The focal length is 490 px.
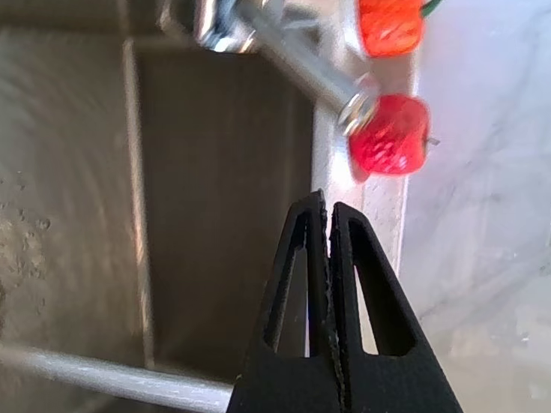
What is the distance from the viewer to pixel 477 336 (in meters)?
0.532

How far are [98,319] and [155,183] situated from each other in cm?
15.5

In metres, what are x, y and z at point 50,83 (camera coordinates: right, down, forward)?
(-0.195, -0.106, 0.427)

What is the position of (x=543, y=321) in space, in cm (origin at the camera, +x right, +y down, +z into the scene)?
(27.8, 11.9, 49.8)

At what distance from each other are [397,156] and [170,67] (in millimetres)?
236

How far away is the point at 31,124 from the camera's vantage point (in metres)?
0.414

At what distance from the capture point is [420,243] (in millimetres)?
539

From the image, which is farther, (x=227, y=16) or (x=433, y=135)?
(x=433, y=135)

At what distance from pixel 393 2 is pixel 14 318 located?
0.433 m

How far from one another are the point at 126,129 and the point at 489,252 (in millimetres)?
400

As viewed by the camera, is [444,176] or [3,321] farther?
[444,176]

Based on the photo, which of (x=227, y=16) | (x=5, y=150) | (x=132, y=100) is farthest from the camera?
(x=132, y=100)

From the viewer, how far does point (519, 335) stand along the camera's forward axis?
51.1cm

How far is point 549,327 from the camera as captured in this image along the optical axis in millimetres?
496

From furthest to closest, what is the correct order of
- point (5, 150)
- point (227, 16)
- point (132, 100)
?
point (132, 100)
point (5, 150)
point (227, 16)

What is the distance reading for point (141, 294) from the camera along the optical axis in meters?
0.552

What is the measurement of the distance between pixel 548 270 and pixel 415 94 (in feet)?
0.733

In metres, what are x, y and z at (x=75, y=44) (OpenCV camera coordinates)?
(-0.179, -0.144, 0.443)

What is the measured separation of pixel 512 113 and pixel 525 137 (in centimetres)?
2.6

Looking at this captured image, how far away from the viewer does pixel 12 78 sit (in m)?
0.394

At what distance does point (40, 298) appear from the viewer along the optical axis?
437mm

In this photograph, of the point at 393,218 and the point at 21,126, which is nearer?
the point at 21,126

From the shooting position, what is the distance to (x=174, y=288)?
21.33 inches
